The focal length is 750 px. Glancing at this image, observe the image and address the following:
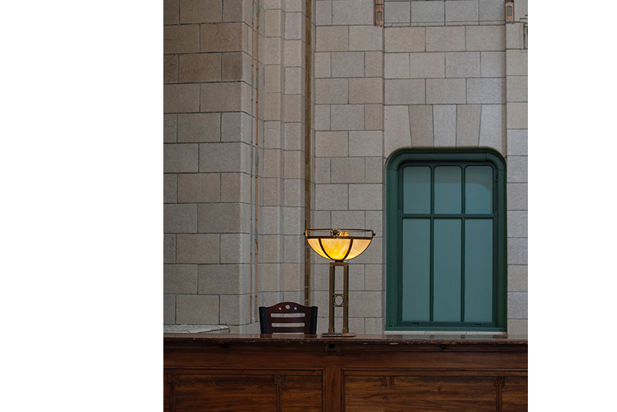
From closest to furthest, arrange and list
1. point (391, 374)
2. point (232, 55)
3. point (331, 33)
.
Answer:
point (391, 374) < point (232, 55) < point (331, 33)

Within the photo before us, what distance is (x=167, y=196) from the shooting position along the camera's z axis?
593cm

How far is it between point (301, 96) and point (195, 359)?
2.99 metres

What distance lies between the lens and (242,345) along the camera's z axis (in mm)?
4086

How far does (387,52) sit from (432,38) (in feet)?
1.37

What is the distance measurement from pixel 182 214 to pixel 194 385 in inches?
79.3

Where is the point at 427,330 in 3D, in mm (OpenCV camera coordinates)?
(1085, 1137, 6805)

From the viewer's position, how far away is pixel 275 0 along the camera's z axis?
6.33 m

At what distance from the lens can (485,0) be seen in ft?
21.7

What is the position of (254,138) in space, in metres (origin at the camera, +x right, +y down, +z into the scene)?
(-0.43, -0.53, 6.01)

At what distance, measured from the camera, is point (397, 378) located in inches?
155

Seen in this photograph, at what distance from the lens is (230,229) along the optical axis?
5.76 metres

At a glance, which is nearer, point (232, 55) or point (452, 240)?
point (232, 55)

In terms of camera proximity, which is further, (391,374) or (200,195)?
(200,195)

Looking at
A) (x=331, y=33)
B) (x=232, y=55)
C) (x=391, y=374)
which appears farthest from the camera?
(x=331, y=33)

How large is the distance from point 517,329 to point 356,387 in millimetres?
2923

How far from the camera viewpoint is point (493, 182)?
6.72 meters

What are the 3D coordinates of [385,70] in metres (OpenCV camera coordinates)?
(0.69, -1.21, 6.73)

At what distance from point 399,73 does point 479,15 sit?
2.83ft

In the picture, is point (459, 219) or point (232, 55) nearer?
point (232, 55)

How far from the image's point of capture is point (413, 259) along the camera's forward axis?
689 cm

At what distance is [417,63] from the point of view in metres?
6.67

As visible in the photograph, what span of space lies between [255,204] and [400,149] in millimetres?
1492
